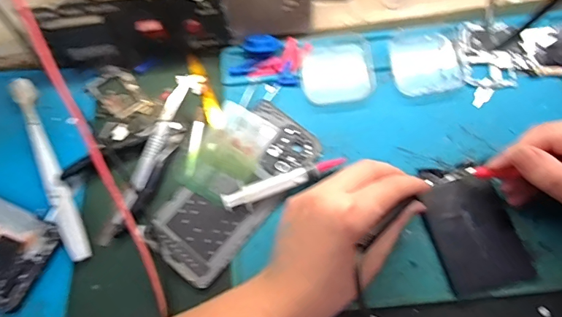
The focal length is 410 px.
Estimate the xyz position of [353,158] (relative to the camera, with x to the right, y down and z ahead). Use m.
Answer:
(0.062, 0.000, 0.356)

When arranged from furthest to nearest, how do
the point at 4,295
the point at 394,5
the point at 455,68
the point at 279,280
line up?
the point at 394,5, the point at 455,68, the point at 4,295, the point at 279,280

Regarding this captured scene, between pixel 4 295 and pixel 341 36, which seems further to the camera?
pixel 341 36

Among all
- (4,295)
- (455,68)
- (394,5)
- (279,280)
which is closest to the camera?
(279,280)

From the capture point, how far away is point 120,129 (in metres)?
0.381

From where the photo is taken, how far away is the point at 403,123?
0.369m

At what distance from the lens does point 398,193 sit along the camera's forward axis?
287 millimetres

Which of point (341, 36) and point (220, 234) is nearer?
point (220, 234)

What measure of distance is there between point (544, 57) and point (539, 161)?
141mm

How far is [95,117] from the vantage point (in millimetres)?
385

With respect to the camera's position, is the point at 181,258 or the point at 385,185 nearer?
the point at 385,185

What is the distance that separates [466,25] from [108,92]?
0.344m

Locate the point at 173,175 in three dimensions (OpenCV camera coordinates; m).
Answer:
(-0.093, 0.015, 0.357)

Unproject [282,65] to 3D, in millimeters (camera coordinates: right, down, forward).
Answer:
(1, -87, 387)

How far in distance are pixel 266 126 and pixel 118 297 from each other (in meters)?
0.185

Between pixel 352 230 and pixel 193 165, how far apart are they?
6.28 inches

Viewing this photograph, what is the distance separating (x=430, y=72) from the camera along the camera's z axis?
1.244 ft

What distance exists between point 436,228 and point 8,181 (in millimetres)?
365

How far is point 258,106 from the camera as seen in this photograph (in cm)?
37.2

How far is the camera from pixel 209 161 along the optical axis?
1.166 ft

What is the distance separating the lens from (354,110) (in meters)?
0.375

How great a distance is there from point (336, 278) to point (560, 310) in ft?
0.587

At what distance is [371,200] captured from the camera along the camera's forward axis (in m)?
0.272
